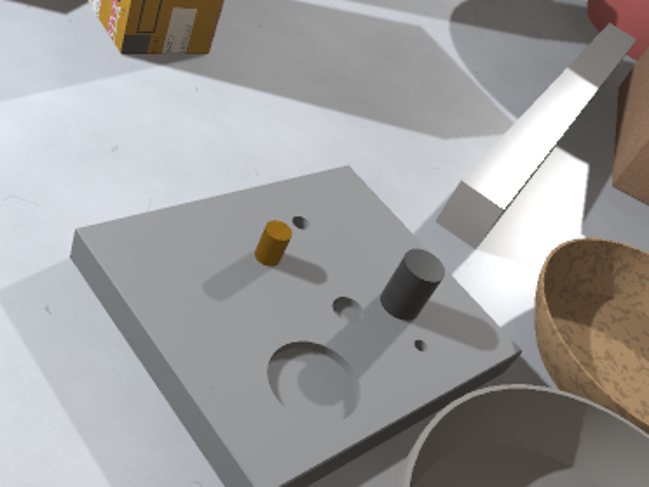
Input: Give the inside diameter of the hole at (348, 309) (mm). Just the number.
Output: 11
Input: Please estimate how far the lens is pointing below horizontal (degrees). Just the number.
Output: 39
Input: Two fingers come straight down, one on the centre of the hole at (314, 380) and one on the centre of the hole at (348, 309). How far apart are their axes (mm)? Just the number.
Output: 34
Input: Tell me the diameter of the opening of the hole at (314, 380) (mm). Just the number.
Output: 29
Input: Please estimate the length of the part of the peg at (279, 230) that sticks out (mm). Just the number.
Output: 12
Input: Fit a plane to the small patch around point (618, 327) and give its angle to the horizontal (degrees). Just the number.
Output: 0
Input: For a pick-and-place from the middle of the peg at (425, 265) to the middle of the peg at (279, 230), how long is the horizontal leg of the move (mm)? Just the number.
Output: 48
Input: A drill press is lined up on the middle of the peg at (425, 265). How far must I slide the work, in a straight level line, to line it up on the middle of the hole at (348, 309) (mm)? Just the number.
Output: 21
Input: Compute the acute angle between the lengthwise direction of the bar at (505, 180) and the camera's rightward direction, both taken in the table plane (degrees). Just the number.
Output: 59
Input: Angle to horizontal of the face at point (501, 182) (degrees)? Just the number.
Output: 0
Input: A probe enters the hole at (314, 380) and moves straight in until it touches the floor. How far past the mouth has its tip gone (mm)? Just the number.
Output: 3
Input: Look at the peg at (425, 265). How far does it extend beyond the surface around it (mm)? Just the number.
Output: 20
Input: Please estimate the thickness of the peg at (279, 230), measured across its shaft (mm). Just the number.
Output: 9
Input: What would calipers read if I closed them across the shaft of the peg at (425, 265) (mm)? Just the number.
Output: 15
